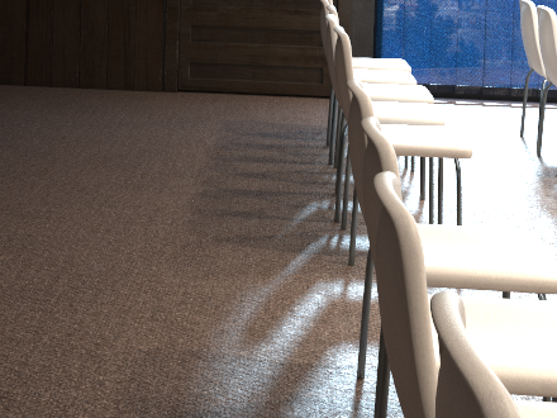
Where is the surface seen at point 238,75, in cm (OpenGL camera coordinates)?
(-30, 100, -849)

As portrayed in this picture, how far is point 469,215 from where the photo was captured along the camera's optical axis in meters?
5.30

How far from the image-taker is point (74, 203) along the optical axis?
518 cm

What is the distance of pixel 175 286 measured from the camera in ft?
13.5

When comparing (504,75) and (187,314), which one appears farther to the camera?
(504,75)

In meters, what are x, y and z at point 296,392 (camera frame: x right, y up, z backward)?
(0.05, -0.50, -3.32)

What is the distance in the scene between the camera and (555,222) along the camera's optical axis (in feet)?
17.3

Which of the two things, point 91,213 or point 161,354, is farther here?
point 91,213

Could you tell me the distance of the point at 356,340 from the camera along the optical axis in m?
3.73

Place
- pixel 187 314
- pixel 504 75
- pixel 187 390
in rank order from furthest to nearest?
pixel 504 75 → pixel 187 314 → pixel 187 390

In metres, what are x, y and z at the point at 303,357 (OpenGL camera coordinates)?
(0.07, -0.44, -3.56)

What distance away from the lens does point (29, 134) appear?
667 cm

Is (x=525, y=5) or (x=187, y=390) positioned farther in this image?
(x=525, y=5)

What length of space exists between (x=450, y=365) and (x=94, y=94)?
7.23 metres

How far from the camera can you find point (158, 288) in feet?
13.5

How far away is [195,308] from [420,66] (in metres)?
5.10

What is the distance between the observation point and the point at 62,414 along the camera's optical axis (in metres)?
3.09

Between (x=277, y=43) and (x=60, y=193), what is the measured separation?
11.3 ft

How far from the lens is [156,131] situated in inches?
274

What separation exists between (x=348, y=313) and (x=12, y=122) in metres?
3.73

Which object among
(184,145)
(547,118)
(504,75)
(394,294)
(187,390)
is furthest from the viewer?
(504,75)

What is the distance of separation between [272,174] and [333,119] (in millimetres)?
513

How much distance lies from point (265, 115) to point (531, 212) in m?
2.64
